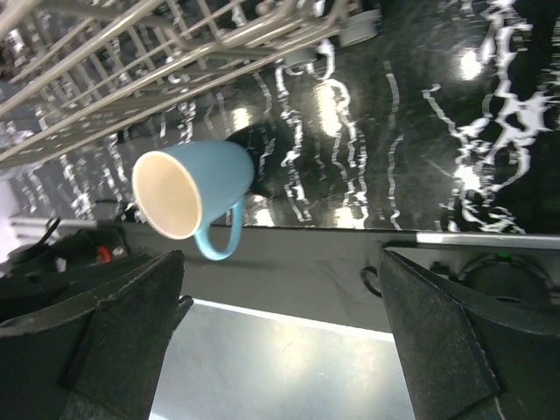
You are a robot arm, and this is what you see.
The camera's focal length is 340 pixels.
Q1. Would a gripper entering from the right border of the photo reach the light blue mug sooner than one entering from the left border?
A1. no

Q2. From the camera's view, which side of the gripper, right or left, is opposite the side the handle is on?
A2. right

